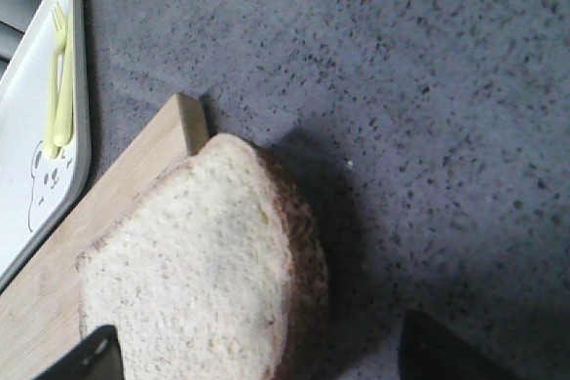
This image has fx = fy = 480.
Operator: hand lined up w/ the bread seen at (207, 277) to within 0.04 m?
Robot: Yes.
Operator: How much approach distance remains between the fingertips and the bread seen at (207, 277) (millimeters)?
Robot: About 55 mm.
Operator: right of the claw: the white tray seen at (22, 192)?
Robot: No.
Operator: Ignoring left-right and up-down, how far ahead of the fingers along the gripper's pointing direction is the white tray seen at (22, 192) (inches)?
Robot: About 13.2 in.
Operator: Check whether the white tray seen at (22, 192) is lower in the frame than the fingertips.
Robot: No.
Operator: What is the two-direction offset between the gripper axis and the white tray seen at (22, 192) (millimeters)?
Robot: Left by 224 mm and down by 62 mm.
